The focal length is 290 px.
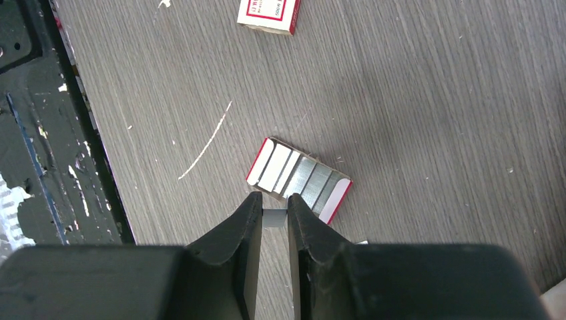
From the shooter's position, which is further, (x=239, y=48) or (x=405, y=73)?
(x=239, y=48)

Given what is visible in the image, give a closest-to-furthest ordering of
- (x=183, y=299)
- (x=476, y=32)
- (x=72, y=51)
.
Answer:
(x=183, y=299)
(x=476, y=32)
(x=72, y=51)

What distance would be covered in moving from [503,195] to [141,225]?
0.938 ft

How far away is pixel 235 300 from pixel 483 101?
0.207 m

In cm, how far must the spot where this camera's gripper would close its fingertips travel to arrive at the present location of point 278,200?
7.7

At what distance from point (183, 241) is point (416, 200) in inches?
7.54

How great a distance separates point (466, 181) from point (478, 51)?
0.087 m

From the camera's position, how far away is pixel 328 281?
1.79 inches

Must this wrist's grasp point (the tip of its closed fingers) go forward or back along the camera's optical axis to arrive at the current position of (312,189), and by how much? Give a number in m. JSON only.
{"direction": "forward", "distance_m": 0.068}

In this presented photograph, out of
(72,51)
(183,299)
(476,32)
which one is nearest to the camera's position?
(183,299)

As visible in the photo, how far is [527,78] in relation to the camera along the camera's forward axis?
185mm

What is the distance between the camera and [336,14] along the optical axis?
0.203m

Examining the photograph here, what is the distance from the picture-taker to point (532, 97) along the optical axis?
0.185 m

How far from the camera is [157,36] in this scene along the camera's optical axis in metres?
0.232

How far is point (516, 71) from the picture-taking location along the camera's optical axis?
185 mm

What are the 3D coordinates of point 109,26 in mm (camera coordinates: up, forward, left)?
(115, 240, 143)

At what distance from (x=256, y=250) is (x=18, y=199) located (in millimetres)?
296

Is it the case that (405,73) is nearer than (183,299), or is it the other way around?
(183,299)

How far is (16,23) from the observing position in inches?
9.74

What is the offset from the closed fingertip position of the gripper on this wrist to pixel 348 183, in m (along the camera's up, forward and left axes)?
(0.004, 0.056, -0.052)

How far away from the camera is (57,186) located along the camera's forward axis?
26.8 centimetres

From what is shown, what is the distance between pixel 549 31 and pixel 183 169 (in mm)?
272

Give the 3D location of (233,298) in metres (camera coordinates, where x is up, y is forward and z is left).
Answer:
(-0.028, 0.060, 0.010)

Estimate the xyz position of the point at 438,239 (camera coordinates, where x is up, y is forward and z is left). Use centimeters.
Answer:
(-5.5, 20.8, -11.6)

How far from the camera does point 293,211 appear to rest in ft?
0.374

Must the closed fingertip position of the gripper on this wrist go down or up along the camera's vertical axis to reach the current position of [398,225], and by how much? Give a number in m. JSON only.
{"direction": "down", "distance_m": 0.027}

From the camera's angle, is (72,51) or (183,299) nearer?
(183,299)
